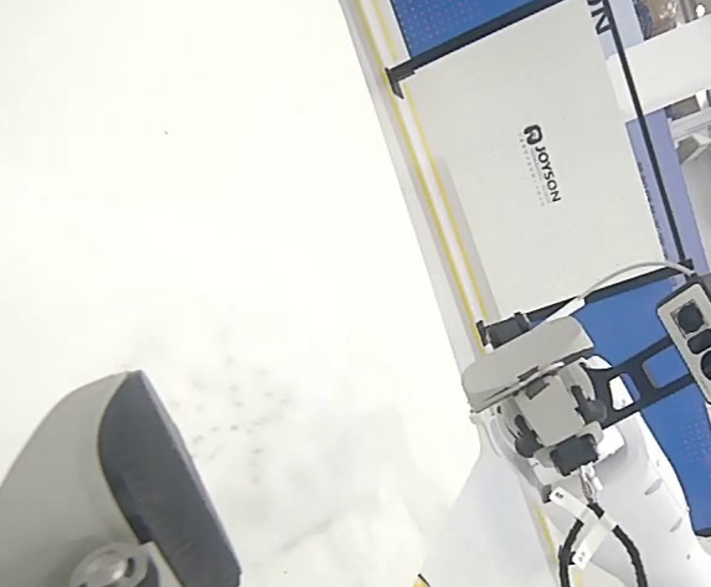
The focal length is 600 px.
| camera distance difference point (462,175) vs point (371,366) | 243.9 centimeters |
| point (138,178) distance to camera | 36.4 centimeters |
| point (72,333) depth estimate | 29.0 centimeters |
